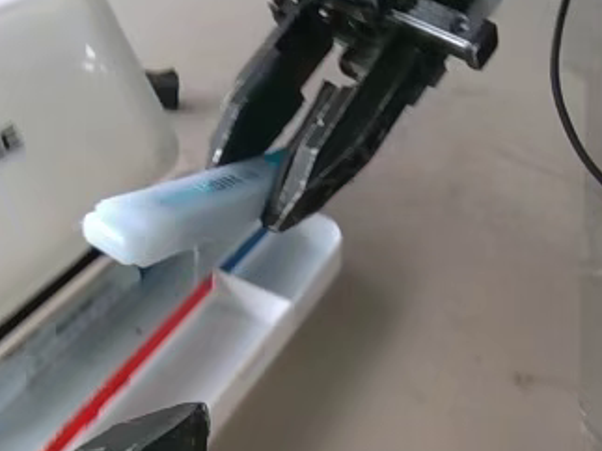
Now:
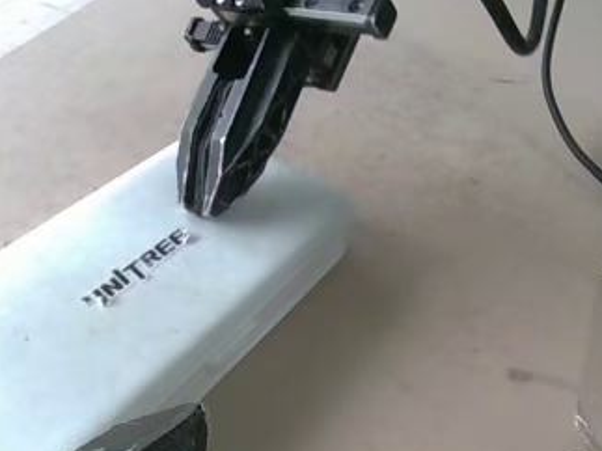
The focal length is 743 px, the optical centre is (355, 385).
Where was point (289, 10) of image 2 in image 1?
moved
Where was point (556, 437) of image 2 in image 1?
[564, 435]
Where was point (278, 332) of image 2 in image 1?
[291, 352]
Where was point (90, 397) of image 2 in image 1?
hidden
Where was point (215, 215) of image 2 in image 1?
moved
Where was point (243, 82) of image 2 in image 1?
moved
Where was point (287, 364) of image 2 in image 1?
[305, 383]
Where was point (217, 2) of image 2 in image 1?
moved
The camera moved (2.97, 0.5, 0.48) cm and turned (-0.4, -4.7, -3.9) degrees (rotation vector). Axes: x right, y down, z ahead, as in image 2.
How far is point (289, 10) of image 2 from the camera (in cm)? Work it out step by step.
In image 1: it moved, so can't triangulate
Depth ≈ 25.8 cm
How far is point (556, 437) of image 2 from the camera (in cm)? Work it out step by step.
In image 1: (564, 435)
Lens distortion: small
Without the rotation = (564, 435) rotated by (0.4, 4.7, 3.9) degrees = (627, 448)
Shift in x = 627 - 556 = 71 px
Pixels from centre = 627 - 355 = 272 px
Depth = (focal length × move right - pixels from centre × move ahead) / shift = (743 × 2.97 - 272 × 0.48) / 71 = (2206.71 - 130.56) / 71 = 2076.15 / 71 = 29.2 cm
